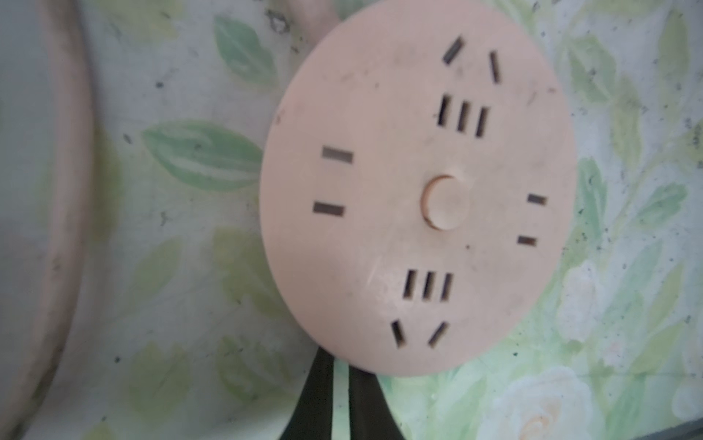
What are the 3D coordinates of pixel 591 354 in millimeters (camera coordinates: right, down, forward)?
(144, 77, 143)

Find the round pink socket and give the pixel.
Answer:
(380,171)

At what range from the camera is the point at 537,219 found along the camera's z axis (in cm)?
7.8

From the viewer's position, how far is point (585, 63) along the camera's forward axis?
11.2cm

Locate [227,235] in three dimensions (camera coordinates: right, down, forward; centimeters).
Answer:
(-3.9, 0.8, 8.4)

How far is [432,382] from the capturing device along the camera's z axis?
0.380 ft

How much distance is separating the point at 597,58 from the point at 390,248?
137 millimetres

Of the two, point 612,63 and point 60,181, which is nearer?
point 60,181

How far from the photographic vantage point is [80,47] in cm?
6.6

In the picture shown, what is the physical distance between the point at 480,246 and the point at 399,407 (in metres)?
0.085

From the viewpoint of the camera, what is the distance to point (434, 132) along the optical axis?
0.224ft

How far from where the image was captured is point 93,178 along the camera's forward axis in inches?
2.80

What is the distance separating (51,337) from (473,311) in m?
0.117

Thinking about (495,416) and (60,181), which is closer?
(60,181)

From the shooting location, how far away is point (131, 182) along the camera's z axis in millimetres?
75

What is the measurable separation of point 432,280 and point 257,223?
6.0 centimetres

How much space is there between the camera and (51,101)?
67mm

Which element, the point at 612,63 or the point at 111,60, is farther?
the point at 612,63
